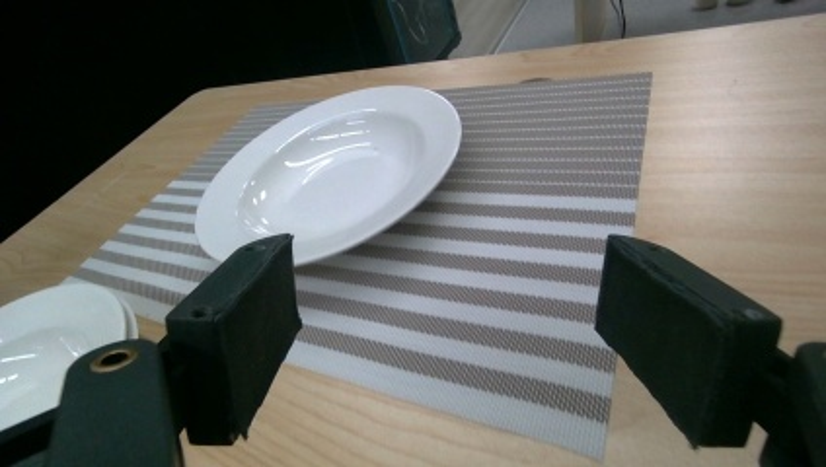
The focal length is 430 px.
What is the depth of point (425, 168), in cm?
28.5
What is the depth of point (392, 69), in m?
0.501
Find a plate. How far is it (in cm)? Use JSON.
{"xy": [339, 170], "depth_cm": 36.4}
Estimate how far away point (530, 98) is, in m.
0.361
